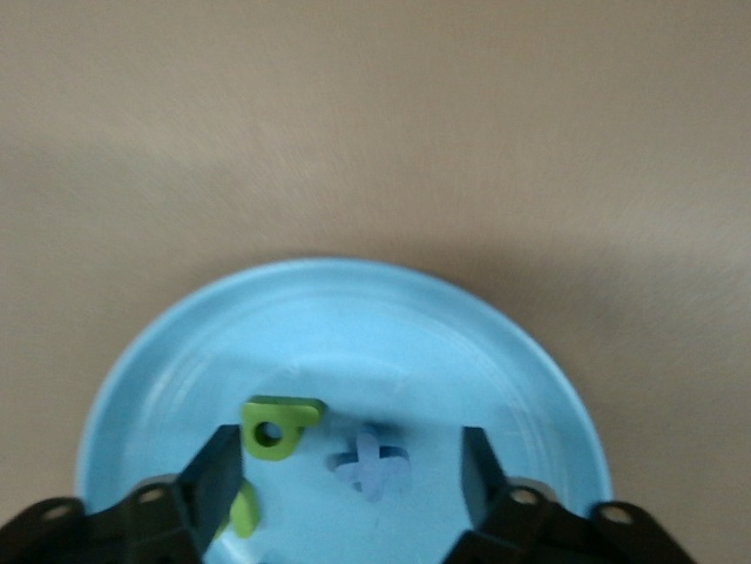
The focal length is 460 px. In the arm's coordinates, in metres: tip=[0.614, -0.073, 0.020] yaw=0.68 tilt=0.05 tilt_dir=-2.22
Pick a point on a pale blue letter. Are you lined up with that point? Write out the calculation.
Pale blue letter: pixel (372, 462)
Where the gripper would land: (354, 441)
Gap right in the picture ≈ 0.007 m
Gap up in the picture ≈ -0.008 m
Picture right, in the arm's axes = (cos(yaw), sin(yaw)) = (cos(0.68), sin(0.68)) = (0.778, 0.629)
Picture up, in the arm's axes = (-sin(yaw), cos(yaw)) = (-0.629, 0.778)
Move = gap right × picture right + gap up × picture up = 0.007 × (0.778, 0.629) + (-0.008) × (-0.629, 0.778) = (0.010, -0.002) m
New position = tip + move = (0.614, -0.073) + (0.010, -0.002) = (0.624, -0.075) m
Length of the move = √(0.010² + (-0.002)²) = 0.010 m
Lined up (within 0.02 m)? 0.010 < 0.02, so yes
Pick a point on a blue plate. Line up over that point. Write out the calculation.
Blue plate: pixel (352, 341)
Where the gripper would land: (354, 441)
Gap right in the picture ≈ 0.000 m
Gap up in the picture ≈ 0.038 m
Picture right, in the arm's axes = (cos(yaw), sin(yaw)) = (cos(0.68), sin(0.68)) = (0.778, 0.629)
Picture up, in the arm's axes = (-sin(yaw), cos(yaw)) = (-0.629, 0.778)
Move = gap right × picture right + gap up × picture up = 0.000 × (0.778, 0.629) + 0.038 × (-0.629, 0.778) = (-0.024, 0.030) m
New position = tip + move = (0.614, -0.073) + (-0.024, 0.030) = (0.590, -0.043) m
Length of the move = √((-0.024)² + 0.030²) = 0.038 m
Lined up to begin with (within 0.02 m)? 0.038 ≥ 0.02, so no
